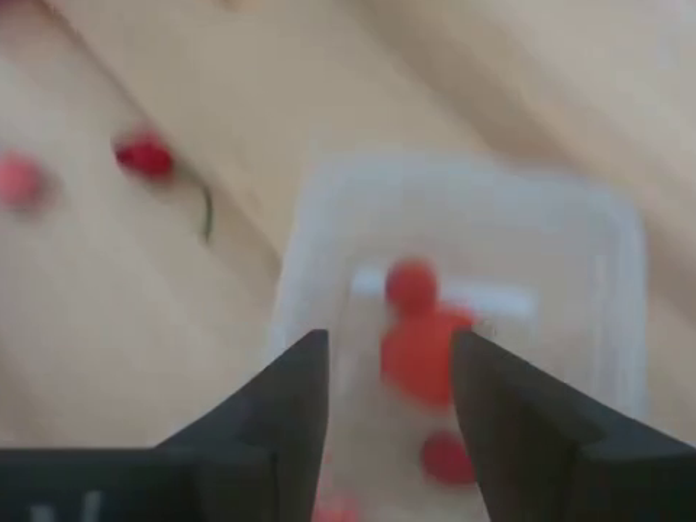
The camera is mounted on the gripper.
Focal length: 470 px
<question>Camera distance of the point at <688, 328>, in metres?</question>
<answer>~0.21 metres</answer>
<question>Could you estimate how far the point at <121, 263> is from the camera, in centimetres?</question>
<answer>~23 centimetres</answer>
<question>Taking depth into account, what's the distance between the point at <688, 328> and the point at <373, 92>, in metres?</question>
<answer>~0.18 metres</answer>
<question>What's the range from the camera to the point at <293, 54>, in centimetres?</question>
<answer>~25 centimetres</answer>
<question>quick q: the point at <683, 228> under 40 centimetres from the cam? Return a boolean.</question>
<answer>True</answer>
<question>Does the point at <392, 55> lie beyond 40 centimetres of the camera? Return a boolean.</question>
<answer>False</answer>
